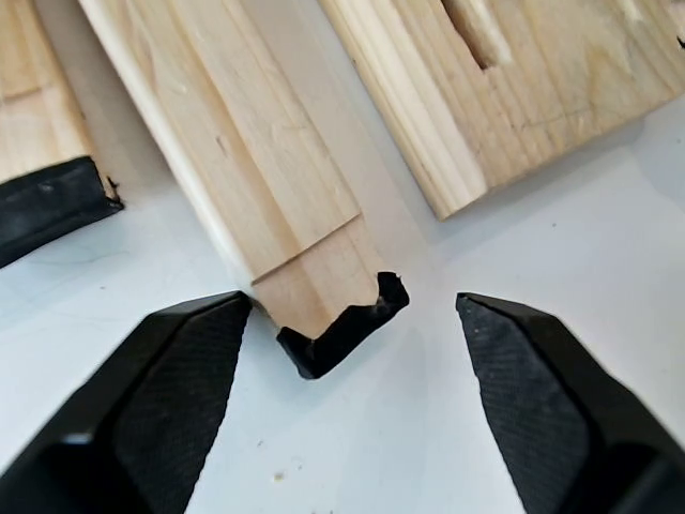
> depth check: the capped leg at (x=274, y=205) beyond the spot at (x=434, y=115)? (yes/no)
no
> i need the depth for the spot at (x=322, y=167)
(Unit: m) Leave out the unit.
0.099
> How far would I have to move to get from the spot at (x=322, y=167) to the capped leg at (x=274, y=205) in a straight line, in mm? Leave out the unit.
20
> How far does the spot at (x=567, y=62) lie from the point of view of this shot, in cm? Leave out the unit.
12.6
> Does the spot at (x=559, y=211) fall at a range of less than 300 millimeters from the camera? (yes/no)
yes
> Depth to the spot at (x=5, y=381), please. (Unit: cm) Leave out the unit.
8.7
